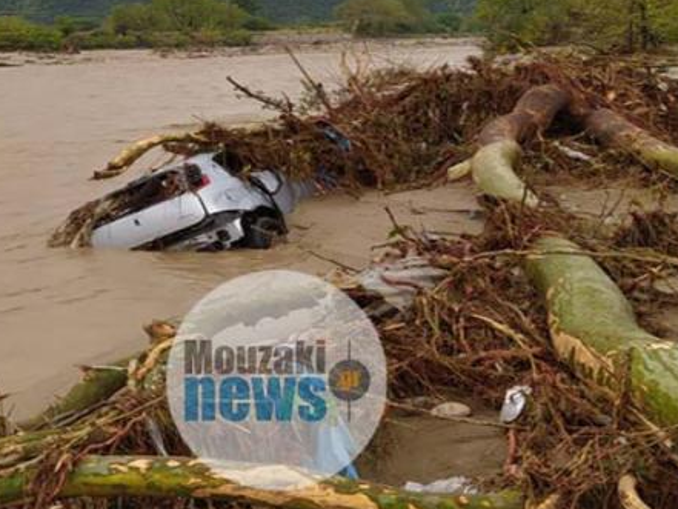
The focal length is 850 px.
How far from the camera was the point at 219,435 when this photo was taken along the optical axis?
271 centimetres

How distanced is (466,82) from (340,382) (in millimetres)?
7259

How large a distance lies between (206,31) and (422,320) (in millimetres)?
76017

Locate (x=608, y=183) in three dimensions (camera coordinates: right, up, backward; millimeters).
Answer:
(2468, 655, -8139)

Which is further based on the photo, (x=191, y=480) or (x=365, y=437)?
(x=365, y=437)

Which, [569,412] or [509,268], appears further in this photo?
[509,268]

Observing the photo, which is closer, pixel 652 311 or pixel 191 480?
pixel 191 480

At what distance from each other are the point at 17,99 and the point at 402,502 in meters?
22.7

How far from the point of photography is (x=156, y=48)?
67.3 m

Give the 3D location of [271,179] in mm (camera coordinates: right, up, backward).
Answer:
(-627, 695, -7798)

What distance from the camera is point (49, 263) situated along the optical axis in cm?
636

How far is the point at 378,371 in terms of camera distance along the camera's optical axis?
3.32m

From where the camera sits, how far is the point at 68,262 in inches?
251

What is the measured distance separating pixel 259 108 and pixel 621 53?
8.87 metres

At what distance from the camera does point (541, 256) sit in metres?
4.09

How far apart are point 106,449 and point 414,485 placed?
3.16 feet

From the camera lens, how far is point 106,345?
456 cm

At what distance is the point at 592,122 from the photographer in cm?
924

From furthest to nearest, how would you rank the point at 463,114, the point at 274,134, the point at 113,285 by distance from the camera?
the point at 463,114 → the point at 274,134 → the point at 113,285

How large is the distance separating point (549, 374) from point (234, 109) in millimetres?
17658

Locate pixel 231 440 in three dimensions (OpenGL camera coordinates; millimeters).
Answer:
(-345, -596, -2696)

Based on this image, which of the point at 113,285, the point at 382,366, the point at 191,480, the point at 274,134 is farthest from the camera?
the point at 274,134

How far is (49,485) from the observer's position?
2.15 metres
